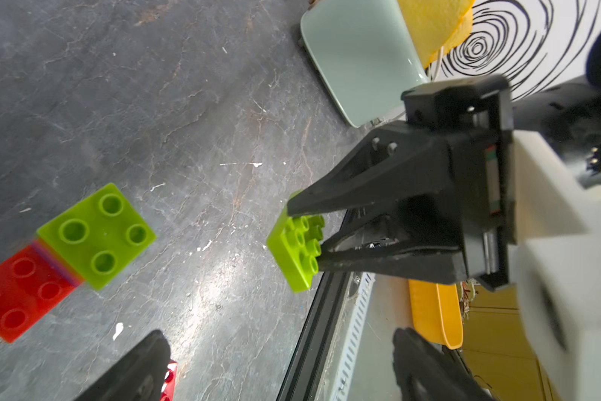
**If a divider were set up midway between the long lime lego brick seen at (293, 258) and the lime square brick seen at (98, 233), which compartment would the long lime lego brick seen at (293, 258) end up in, from the camera's view: left or right?**
right

**If someone looks at a mirrored copy of this photo, which side, right or left, should they search for the lime square brick seen at (98, 233)?**
right

